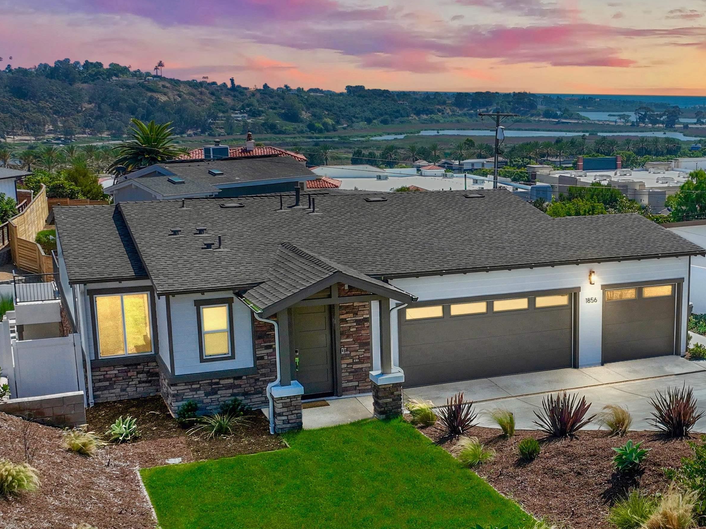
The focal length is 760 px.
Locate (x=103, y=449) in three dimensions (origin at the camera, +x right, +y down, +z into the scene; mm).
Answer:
(-4639, 3439, 14083)

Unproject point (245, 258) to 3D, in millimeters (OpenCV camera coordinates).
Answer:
(-2506, -150, 17703)

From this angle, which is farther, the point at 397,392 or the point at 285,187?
the point at 285,187

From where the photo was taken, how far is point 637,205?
67063mm

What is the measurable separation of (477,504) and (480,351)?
7.26m

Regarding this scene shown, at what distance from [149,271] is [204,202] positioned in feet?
17.1

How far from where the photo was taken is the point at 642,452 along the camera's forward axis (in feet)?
37.1

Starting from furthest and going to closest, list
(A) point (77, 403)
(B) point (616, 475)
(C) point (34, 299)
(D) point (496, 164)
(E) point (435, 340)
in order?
1. (D) point (496, 164)
2. (C) point (34, 299)
3. (E) point (435, 340)
4. (A) point (77, 403)
5. (B) point (616, 475)

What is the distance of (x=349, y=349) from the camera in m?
17.3

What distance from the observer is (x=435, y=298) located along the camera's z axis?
18154 mm

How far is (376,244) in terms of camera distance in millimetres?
19289

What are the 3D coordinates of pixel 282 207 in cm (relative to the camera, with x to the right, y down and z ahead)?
(-200, -160, 2141)

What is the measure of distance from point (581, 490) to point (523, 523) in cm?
115

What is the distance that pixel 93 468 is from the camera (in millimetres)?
12867

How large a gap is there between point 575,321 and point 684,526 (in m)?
10.2

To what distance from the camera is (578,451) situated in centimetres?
1251

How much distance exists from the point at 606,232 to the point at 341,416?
9834 millimetres

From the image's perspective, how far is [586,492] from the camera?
11304mm

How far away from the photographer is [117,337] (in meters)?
17.2

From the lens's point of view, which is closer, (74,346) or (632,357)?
(74,346)

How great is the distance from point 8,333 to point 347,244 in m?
8.09

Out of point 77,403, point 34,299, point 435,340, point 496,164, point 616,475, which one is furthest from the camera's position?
point 496,164

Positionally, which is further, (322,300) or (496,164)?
(496,164)
